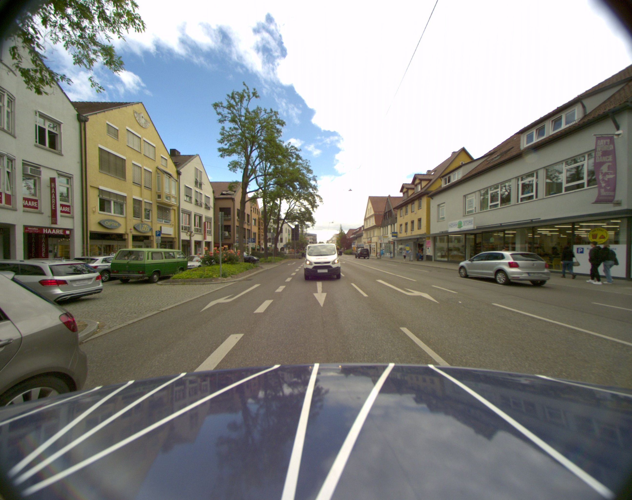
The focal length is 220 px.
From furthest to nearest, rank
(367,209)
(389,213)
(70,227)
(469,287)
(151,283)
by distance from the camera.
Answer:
(367,209), (389,213), (70,227), (151,283), (469,287)

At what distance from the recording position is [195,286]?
36.8ft

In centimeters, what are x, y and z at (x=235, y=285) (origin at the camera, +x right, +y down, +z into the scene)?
(-427, 173, 1161)

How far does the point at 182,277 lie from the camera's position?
1213 centimetres

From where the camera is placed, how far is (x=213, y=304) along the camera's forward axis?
746 centimetres

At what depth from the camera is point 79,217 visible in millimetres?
16294

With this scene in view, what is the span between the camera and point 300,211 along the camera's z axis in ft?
110

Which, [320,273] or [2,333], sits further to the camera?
[320,273]

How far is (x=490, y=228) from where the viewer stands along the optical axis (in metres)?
16.6

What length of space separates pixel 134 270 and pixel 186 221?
21.0m

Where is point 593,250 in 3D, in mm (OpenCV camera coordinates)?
(11915, -69, 9573)

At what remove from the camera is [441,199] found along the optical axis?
24861 mm

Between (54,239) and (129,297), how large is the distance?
1526cm

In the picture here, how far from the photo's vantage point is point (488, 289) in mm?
8422

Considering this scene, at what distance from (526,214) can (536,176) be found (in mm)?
2467

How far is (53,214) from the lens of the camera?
47.5 feet

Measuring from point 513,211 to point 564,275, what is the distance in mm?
10600

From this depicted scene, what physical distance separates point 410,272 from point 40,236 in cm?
2654

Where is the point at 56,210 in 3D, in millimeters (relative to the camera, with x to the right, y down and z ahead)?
(-17051, -2749, 14504)

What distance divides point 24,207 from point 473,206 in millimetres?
32575

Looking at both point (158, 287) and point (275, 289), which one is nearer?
point (275, 289)

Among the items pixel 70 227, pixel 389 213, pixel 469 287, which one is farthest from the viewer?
pixel 389 213
